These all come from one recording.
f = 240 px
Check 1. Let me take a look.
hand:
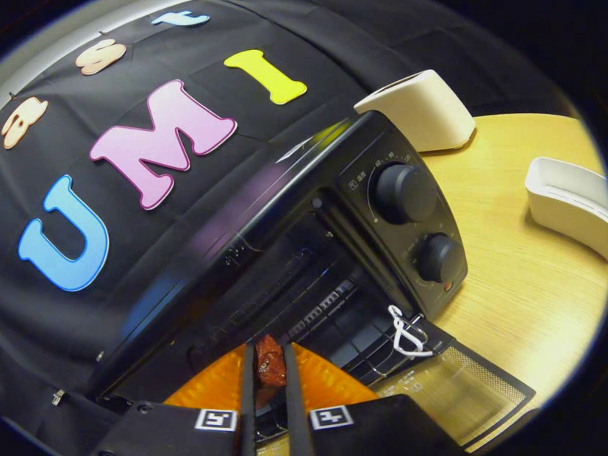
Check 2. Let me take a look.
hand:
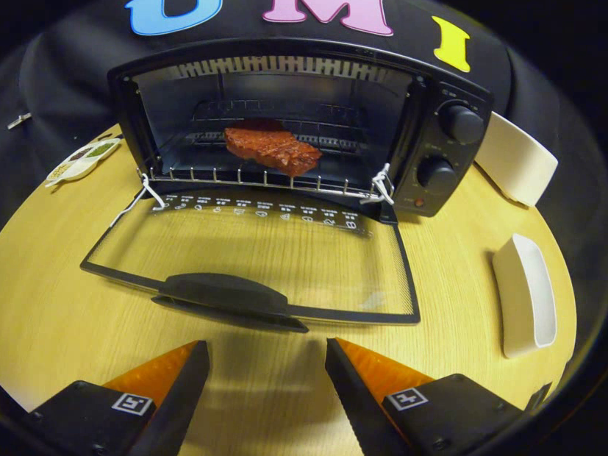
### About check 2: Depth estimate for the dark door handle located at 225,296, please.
Approximately 13.8 cm.

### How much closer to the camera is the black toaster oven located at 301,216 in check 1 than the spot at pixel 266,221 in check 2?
13.6 cm.

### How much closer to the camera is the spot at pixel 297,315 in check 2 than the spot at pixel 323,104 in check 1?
57.9 cm.

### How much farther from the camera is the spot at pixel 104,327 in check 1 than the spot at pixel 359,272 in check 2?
25.0 cm.

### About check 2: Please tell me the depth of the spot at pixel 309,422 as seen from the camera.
Approximately 10.9 cm.

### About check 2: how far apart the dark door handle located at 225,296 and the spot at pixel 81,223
Approximately 27.1 cm.

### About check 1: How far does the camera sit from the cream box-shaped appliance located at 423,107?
Approximately 32.8 cm.

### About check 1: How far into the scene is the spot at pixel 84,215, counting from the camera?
Approximately 45.1 cm.

